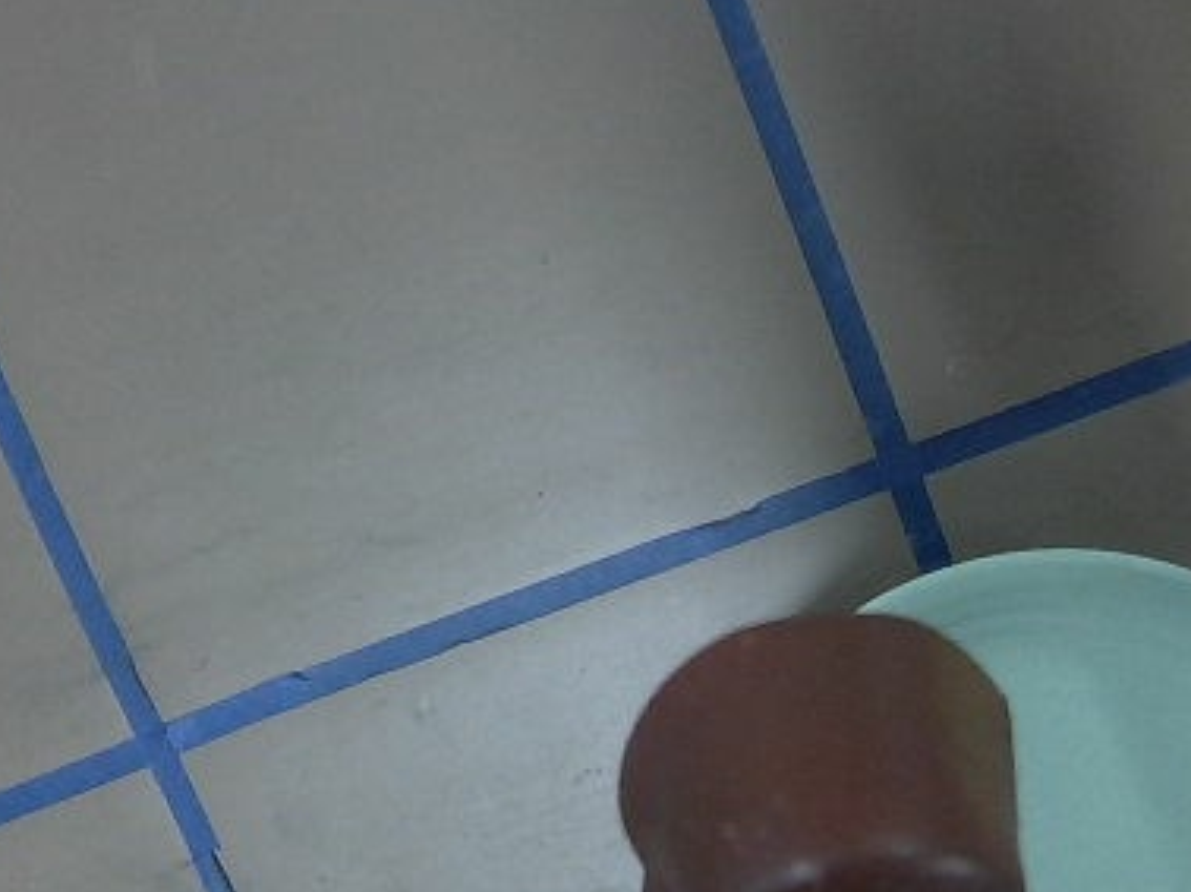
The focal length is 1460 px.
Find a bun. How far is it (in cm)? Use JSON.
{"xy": [827, 799], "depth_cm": 13.9}
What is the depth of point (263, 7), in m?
0.408
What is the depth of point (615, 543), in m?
0.425
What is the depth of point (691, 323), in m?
0.413
